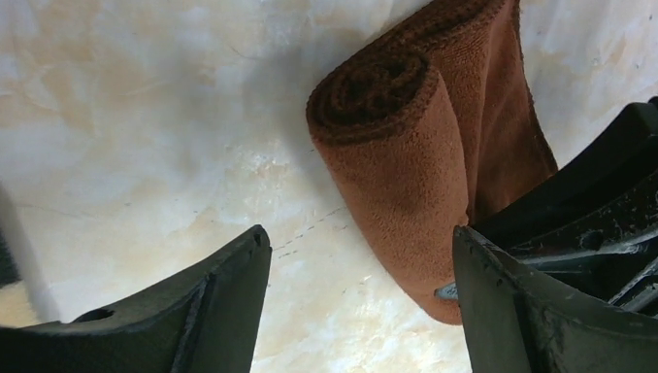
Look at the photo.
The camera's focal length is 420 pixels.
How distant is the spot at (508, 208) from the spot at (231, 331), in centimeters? Approximately 14.8 cm
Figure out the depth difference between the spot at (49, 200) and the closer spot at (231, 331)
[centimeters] Approximately 4.6 cm
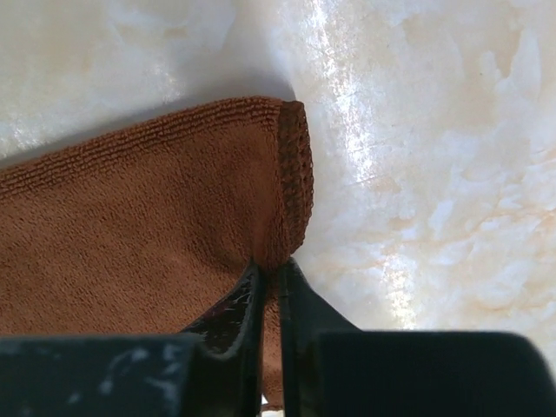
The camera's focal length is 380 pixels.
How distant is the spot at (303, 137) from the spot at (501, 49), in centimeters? Approximately 6.6 cm
